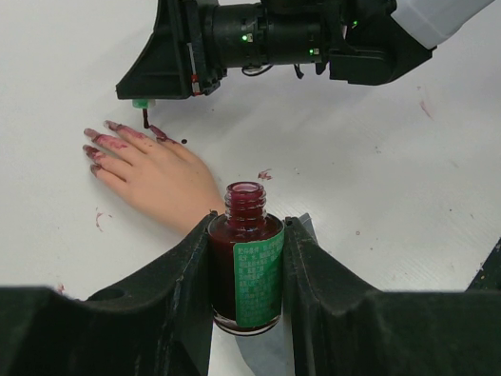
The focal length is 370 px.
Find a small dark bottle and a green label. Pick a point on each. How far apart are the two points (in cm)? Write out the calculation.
Small dark bottle: pixel (246, 236), depth ≈ 11.2 cm
Green label: pixel (258, 260), depth ≈ 11.1 cm
Gap in the image plane ≈ 0.8 cm
Depth gap = 11.2 - 11.1 = 0.1 cm
Total distance = √(gap in the image plane² + depth gap²) = √(0.8² + 0.1²) = 0.8 cm
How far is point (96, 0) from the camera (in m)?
0.52
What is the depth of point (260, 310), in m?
0.12
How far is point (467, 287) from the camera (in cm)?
37.7
